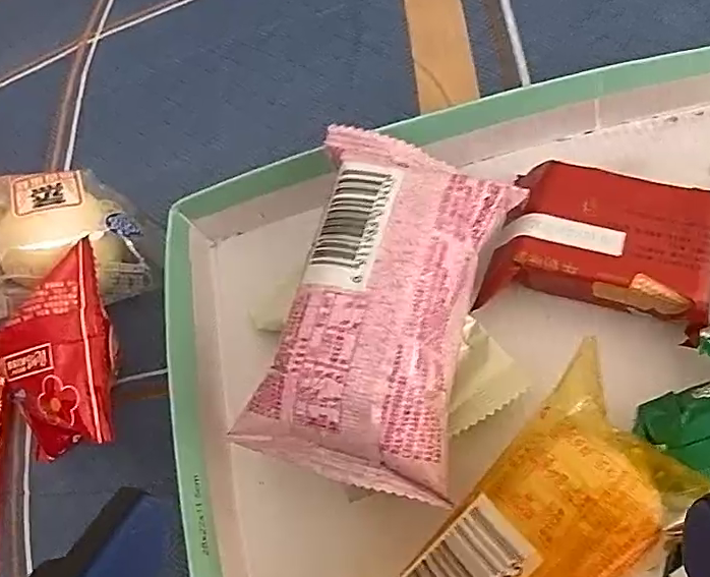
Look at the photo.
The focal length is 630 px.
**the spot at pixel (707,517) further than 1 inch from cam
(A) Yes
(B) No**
A

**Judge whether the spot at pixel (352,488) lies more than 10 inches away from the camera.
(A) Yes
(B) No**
B

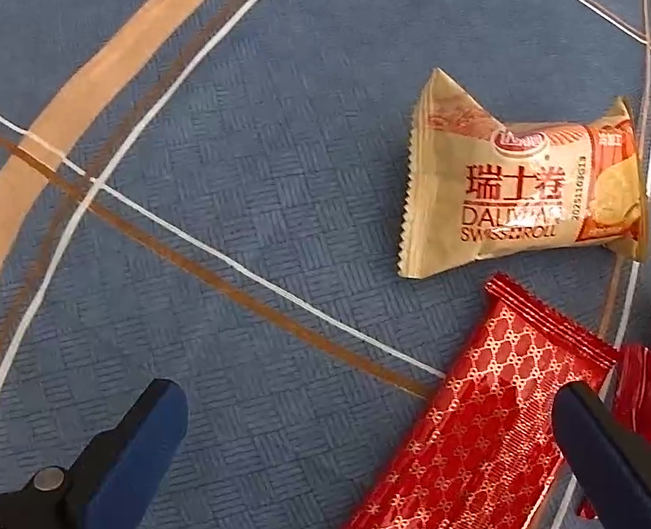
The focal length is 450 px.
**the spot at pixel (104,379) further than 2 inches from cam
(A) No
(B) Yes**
B

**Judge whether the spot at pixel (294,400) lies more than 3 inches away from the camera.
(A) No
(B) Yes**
B

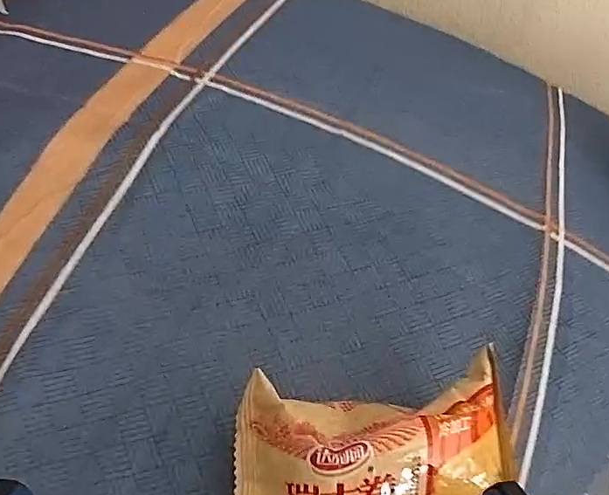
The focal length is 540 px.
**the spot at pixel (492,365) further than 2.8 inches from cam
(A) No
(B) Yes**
B

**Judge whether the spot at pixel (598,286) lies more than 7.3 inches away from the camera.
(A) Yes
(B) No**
A

